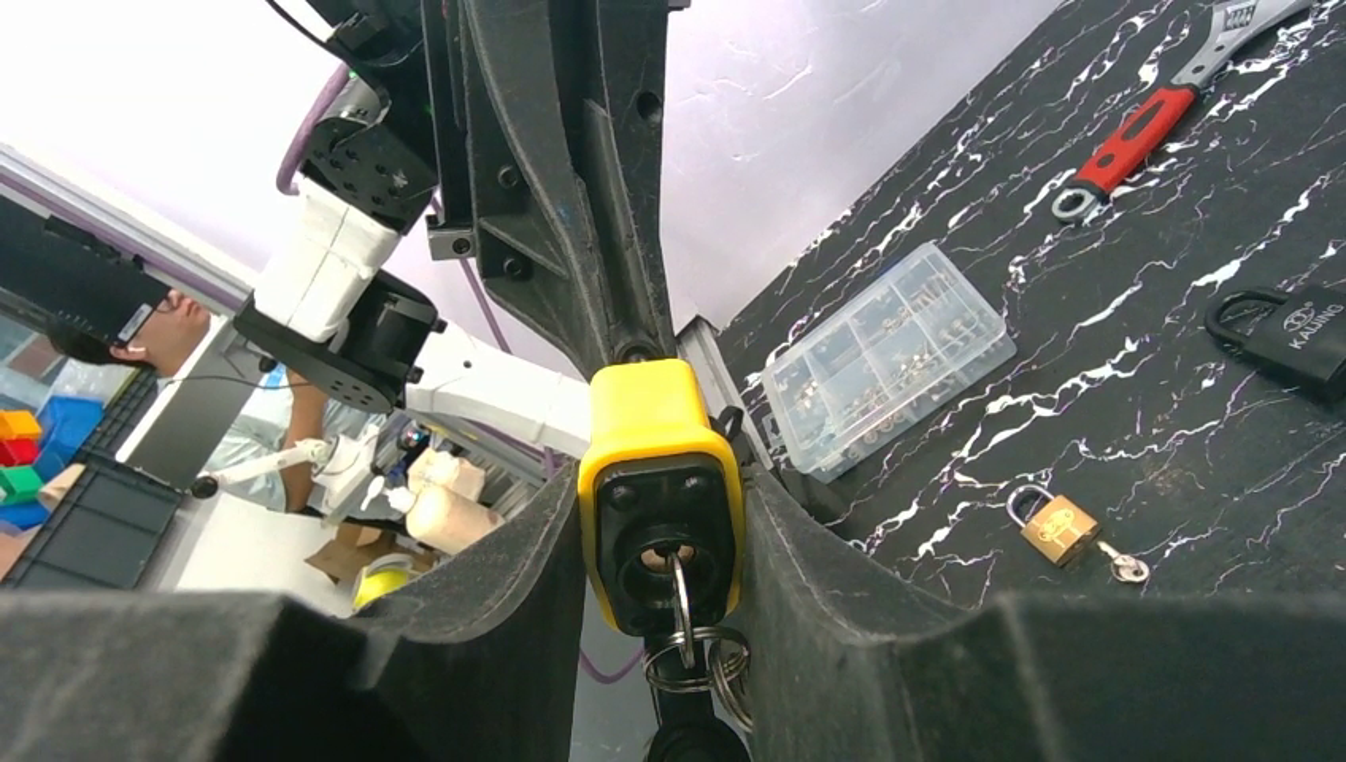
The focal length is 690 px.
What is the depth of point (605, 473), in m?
0.118
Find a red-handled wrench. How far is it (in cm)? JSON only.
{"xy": [1134, 143], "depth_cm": 54.3}
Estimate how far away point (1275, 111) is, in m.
0.490
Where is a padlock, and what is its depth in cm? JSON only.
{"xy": [1057, 524], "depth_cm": 43.7}
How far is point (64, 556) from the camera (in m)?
1.978
